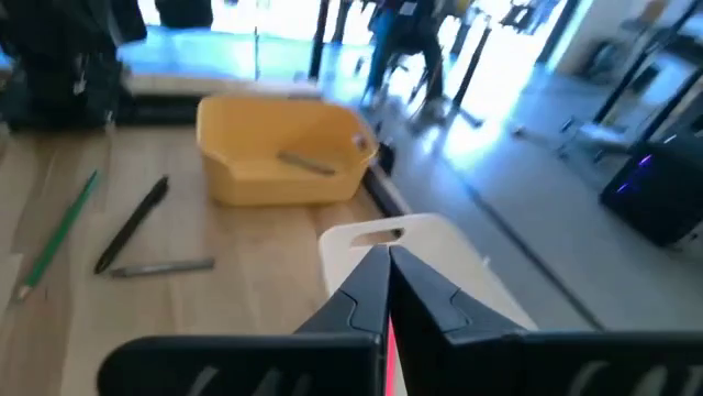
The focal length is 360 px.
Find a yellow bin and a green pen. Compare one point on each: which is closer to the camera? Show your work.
Yellow bin: at (259, 131), depth ≈ 48.7 cm
Green pen: at (42, 262), depth ≈ 30.9 cm
Compare the depths: 30.9 < 48.7
Closer: green pen
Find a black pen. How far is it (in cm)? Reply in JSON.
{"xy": [159, 188], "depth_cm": 40.5}
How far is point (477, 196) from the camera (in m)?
2.163
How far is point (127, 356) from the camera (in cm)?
3.5
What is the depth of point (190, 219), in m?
0.388
